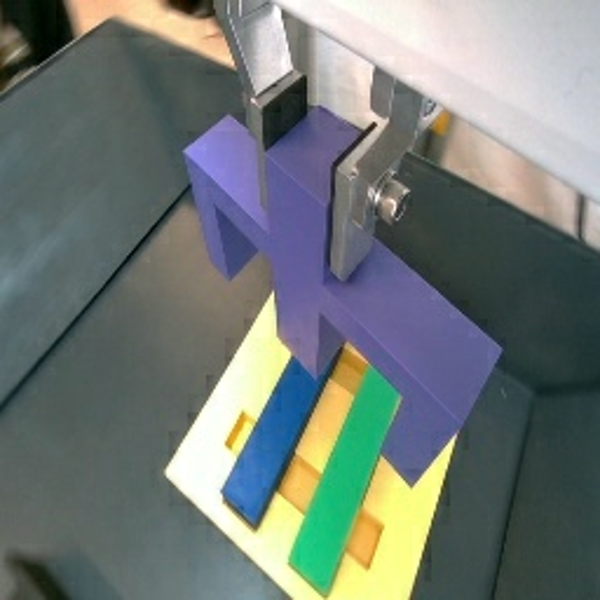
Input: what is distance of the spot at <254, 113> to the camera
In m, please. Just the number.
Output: 0.122
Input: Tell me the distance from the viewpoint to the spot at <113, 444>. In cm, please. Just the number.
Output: 41.5
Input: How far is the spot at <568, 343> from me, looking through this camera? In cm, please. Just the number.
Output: 38.4
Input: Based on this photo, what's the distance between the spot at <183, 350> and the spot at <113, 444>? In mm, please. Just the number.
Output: 112
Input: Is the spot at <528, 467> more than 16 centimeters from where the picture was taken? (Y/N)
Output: Y
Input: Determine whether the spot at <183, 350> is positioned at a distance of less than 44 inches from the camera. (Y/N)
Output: Y
